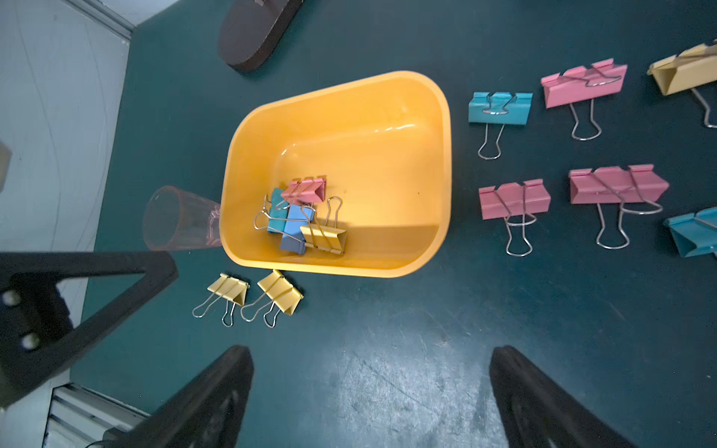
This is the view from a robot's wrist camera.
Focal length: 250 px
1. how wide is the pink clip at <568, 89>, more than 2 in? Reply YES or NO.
NO
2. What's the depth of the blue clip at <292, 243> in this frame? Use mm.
About 296 mm
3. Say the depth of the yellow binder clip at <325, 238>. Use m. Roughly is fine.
About 0.28 m
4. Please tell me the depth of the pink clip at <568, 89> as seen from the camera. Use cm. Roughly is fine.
About 21 cm
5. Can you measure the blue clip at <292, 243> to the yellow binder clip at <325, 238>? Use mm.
About 47 mm
